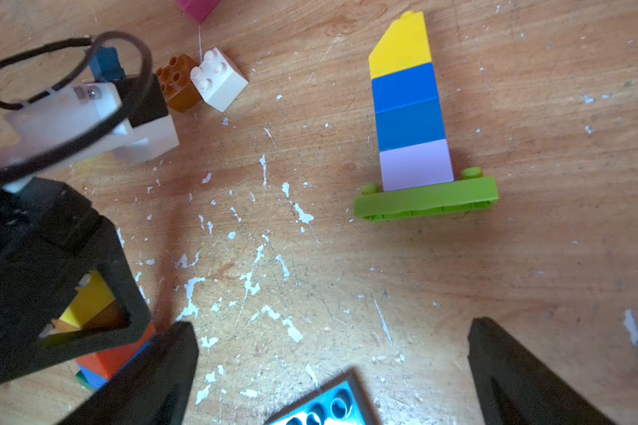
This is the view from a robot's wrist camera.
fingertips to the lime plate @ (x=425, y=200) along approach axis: 2 in
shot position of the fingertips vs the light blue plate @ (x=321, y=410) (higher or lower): higher
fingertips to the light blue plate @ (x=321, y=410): 0 in to the left / 3 in down / 1 in forward
